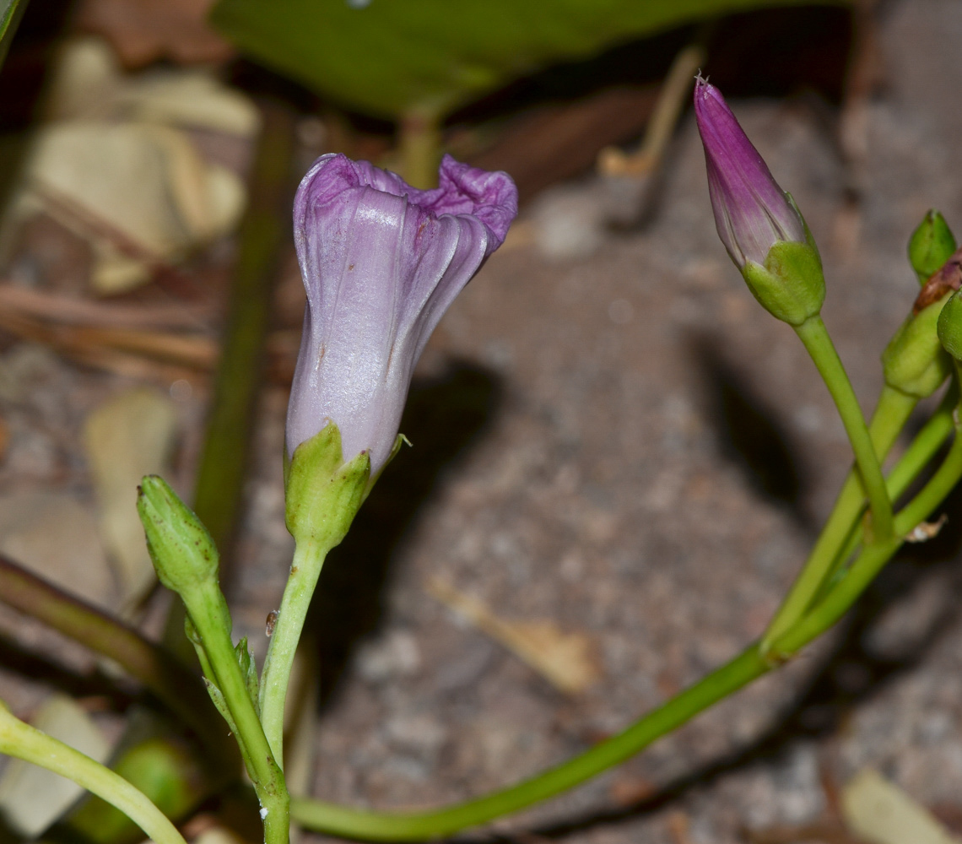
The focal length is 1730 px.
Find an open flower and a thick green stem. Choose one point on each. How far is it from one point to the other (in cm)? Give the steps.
Open flower: at (381, 288), depth ≈ 10.5 cm
Thick green stem: at (840, 515), depth ≈ 11.4 cm
Gap across the image ≈ 3.3 cm
Depth gap = 11.4 - 10.5 = 0.9 cm
Straight-line distance = sqrt(gap across the image^2 + depth gap^2) = sqrt(3.3^2 + 0.9^2) = 3.4 cm
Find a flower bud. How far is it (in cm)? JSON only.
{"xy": [756, 217], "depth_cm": 10.4}
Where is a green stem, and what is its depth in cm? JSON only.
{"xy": [240, 347], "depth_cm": 15.1}
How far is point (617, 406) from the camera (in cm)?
16.5
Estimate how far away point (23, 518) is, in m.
0.146
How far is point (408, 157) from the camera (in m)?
0.173
